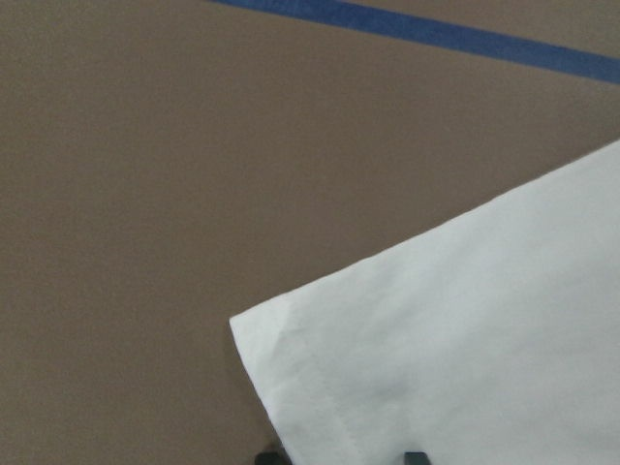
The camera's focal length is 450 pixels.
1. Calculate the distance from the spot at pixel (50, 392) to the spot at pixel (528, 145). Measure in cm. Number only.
18.5
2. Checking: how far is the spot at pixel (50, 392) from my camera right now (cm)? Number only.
14.8
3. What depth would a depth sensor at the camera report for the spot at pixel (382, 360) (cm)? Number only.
15.3
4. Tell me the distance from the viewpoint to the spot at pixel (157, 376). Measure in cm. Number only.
15.0
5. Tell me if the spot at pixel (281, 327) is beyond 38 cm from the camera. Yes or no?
no
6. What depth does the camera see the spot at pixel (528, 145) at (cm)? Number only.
16.2
